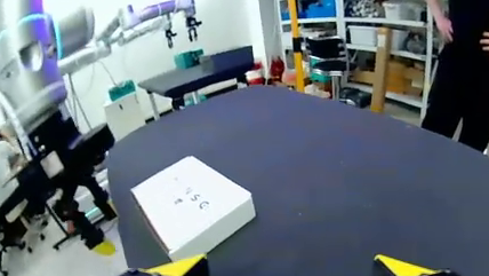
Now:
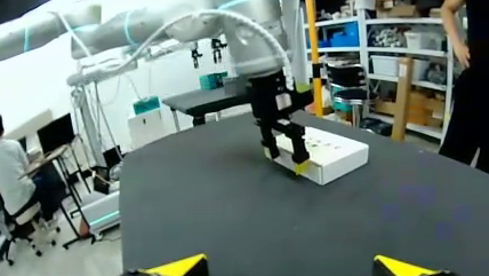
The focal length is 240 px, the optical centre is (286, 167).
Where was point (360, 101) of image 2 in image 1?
[340, 72]
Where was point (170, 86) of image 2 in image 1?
[145, 68]
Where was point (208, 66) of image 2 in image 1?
[183, 45]
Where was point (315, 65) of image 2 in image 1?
[296, 39]
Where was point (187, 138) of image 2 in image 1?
[172, 122]
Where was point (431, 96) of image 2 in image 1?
[410, 66]
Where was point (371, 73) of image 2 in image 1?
[349, 43]
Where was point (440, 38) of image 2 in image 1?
[419, 8]
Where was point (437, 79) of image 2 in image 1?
[416, 49]
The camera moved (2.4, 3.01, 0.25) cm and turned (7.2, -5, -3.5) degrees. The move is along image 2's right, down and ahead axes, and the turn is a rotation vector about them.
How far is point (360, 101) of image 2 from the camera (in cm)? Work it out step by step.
In image 1: (340, 72)
Lens distortion: too large to triangulate
Depth: about 171.0 cm
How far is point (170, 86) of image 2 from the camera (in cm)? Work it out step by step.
In image 1: (145, 68)
Lens distortion: too large to triangulate
Depth: about 291.3 cm
